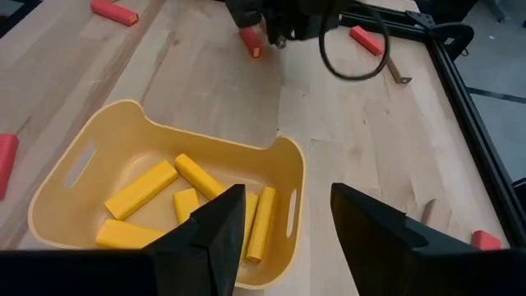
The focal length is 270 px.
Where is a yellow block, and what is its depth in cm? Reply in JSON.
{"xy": [146, 186], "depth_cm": 27.4}
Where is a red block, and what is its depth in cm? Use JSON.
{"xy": [358, 34], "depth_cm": 51.2}
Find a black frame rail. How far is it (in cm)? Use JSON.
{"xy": [412, 25], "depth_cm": 55.6}
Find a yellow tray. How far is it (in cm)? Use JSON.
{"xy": [121, 143], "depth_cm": 27.8}
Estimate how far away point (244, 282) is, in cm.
24.5
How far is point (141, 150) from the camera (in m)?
0.301
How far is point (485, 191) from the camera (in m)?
0.361
